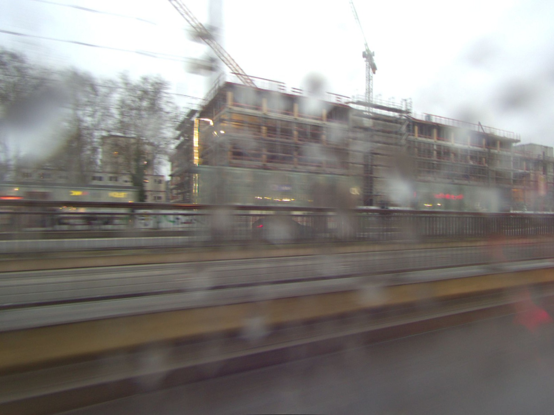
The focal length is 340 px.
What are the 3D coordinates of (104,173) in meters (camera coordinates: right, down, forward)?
(-29.90, -5.64, 60.15)

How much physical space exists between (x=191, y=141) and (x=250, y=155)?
60.6 feet

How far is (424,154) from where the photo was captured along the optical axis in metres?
67.1

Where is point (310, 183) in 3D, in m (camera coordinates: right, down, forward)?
(1.39, -0.94, 14.14)

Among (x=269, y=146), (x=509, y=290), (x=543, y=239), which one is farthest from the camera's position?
(x=269, y=146)

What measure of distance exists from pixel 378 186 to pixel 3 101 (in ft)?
193

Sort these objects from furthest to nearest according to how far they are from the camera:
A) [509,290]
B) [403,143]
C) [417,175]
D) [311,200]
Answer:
[417,175] > [403,143] > [311,200] > [509,290]

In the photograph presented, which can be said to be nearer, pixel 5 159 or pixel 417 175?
pixel 5 159

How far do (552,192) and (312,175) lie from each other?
5260 cm

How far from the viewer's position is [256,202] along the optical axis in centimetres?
1292

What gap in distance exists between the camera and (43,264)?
7.79 metres

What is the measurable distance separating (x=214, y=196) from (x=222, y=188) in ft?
3.88

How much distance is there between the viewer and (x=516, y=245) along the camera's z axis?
6.33 meters

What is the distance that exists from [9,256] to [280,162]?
149 feet

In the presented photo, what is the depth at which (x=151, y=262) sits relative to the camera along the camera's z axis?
28.6 feet

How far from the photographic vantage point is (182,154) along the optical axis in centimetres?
6962

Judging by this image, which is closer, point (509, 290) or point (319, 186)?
point (509, 290)

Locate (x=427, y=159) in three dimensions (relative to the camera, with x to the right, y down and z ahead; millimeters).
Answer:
(29987, -9118, 67310)

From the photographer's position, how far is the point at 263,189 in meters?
13.0

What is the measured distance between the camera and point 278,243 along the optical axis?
11.8 m

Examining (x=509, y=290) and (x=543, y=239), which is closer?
(x=509, y=290)

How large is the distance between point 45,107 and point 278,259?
7.33 m

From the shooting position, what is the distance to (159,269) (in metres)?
8.82
